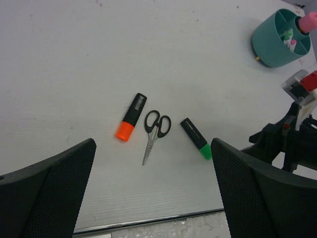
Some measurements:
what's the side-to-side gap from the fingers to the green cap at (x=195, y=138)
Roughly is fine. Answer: Right 86 mm
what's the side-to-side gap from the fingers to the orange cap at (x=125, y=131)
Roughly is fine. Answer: Left 60 mm
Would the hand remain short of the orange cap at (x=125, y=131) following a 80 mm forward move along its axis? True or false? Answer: True
